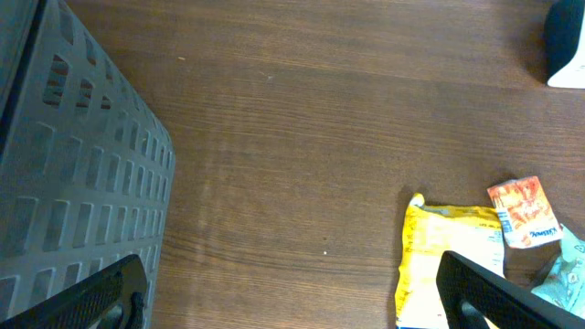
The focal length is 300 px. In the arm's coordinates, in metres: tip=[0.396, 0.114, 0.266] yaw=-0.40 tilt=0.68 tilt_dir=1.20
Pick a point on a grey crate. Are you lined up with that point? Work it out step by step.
Grey crate: at (88, 160)
Where the gripper would land if lowered vertically: (295, 243)
Gap right in the image ~ -0.137 m
Gap up in the image ~ 0.056 m
Image right, in the arm's axes = (cos(yaw), sin(yaw)) = (cos(-0.40), sin(-0.40)) = (0.921, -0.389)
Image up, in the arm's axes = (-sin(yaw), cos(yaw)) = (0.389, 0.921)
Move = gap right * image right + gap up * image up = -0.137 * (0.921, -0.389) + 0.056 * (0.389, 0.921) = (-0.104, 0.105) m
Goal = tip + move = (0.396, 0.114) + (-0.104, 0.105) = (0.292, 0.219) m
Length of the move = sqrt((-0.104)**2 + 0.105**2) = 0.148 m
Lined up (within 0.02 m)? 0.148 >= 0.02, so no
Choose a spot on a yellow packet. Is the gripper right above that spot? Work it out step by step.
Yellow packet: at (443, 228)
Where the gripper would land if lowered vertically: (295, 243)
Gap right in the image ~ 0.173 m
Gap up in the image ~ 0.020 m
Image right, in the arm's axes = (cos(yaw), sin(yaw)) = (cos(-0.40), sin(-0.40)) = (0.921, -0.389)
Image up, in the arm's axes = (-sin(yaw), cos(yaw)) = (0.389, 0.921)
Move = gap right * image right + gap up * image up = 0.173 * (0.921, -0.389) + 0.020 * (0.389, 0.921) = (0.167, -0.049) m
Goal = tip + move = (0.396, 0.114) + (0.167, -0.049) = (0.563, 0.065) m
Length of the move = sqrt(0.167**2 + (-0.049)**2) = 0.174 m
Lined up (within 0.02 m)? 0.174 >= 0.02, so no
